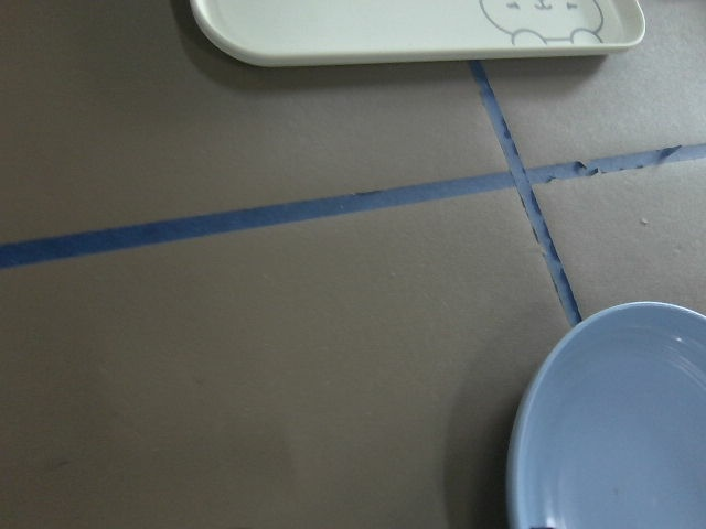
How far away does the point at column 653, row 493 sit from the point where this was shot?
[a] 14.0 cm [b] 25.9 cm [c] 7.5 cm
[b]
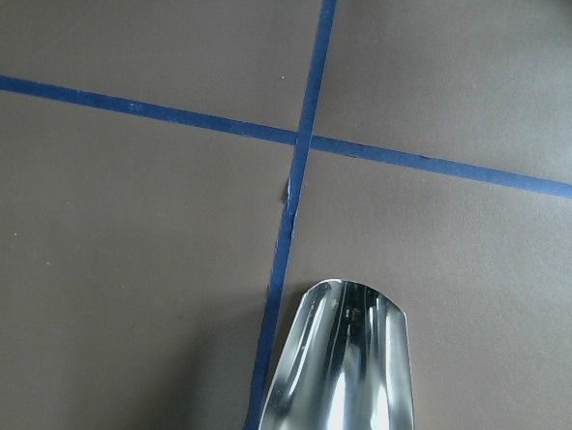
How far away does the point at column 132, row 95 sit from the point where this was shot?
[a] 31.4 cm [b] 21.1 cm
[a]
